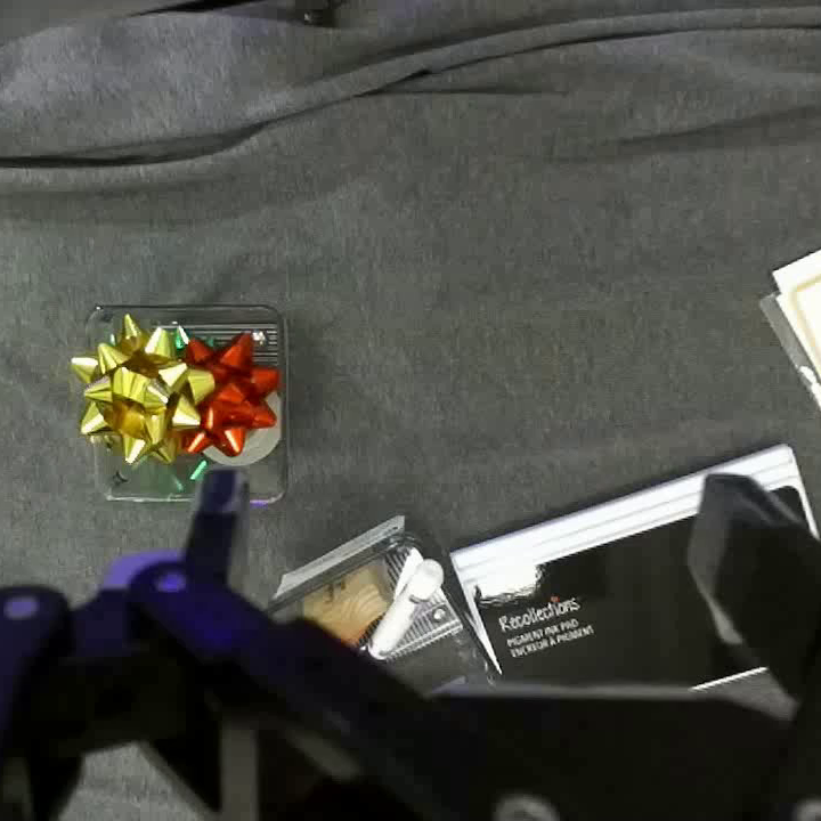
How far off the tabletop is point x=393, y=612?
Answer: About 53 mm
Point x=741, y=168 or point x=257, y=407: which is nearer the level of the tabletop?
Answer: Point x=741, y=168
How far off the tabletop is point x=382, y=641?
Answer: About 44 mm
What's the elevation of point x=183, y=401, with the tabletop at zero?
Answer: About 85 mm
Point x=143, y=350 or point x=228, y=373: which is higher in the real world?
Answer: Point x=143, y=350
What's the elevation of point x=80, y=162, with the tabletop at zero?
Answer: About 0 mm
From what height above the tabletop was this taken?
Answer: About 483 mm
